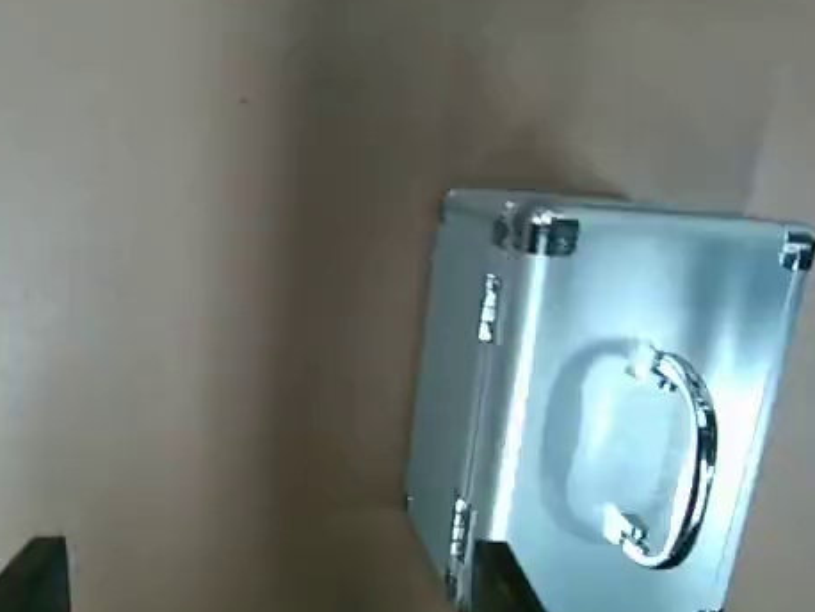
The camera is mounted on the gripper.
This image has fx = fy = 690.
From the wrist camera, does the lid at (646, 408) show up left or right of the gripper? right
how far ahead of the gripper tips is the lid at (646, 408) along its axis
Round it. 21 centimetres
